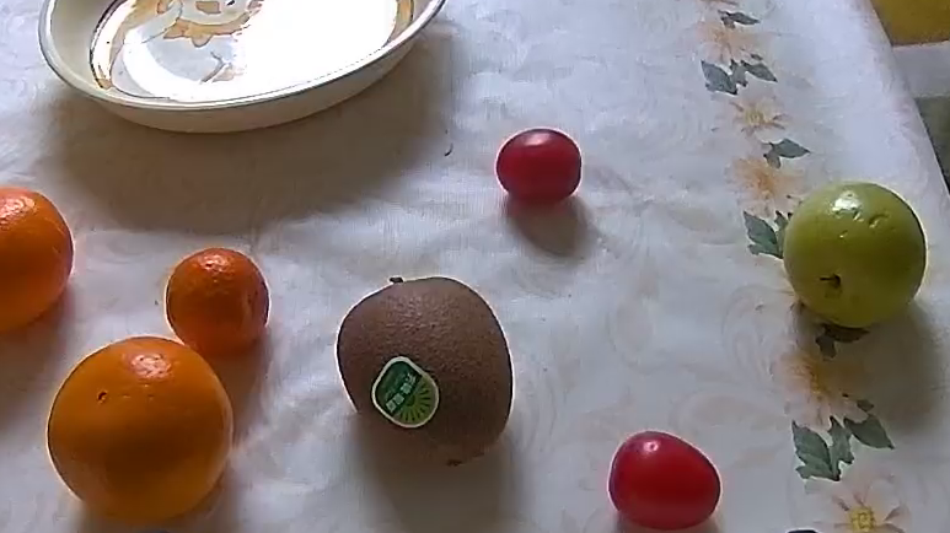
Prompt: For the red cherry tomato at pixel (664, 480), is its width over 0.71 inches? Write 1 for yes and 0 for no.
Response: 1

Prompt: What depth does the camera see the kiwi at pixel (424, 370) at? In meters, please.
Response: Roughly 0.271 meters.

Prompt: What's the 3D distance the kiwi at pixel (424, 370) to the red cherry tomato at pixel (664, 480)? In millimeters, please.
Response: 80 millimeters

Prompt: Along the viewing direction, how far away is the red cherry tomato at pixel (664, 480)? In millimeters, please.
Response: Around 270 millimeters.

